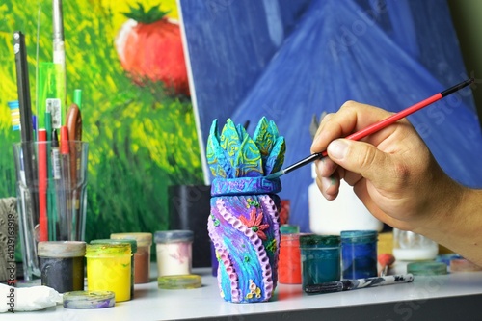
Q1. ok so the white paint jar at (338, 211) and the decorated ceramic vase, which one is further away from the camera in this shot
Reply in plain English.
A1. Between the white paint jar at (338, 211) and the decorated ceramic vase, the more distant from the lens is the white paint jar.

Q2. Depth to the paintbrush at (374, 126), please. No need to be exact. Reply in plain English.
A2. In this image, the depth of the paintbrush at (374, 126) is roughly 89 centimetres.

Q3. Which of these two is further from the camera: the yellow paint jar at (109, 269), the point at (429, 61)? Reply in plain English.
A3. In terms of distance to the camera, between the yellow paint jar at (109, 269) and the point at (429, 61) the larger belongs to the point at (429, 61).

